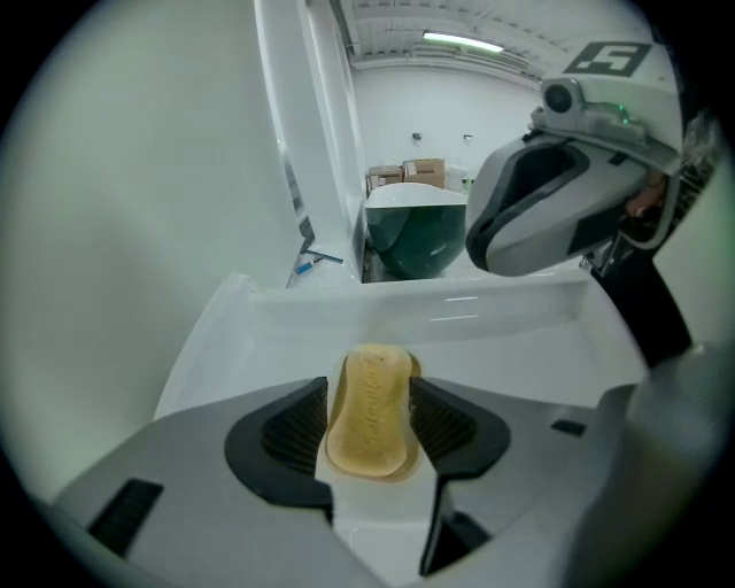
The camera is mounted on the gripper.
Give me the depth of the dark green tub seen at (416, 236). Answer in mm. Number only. 833
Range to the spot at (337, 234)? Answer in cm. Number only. 102.7
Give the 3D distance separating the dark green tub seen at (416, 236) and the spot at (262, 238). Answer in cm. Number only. 69.4
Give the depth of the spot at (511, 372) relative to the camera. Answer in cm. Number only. 11.6
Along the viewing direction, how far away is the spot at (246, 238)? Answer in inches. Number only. 19.1
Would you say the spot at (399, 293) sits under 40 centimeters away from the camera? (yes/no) yes
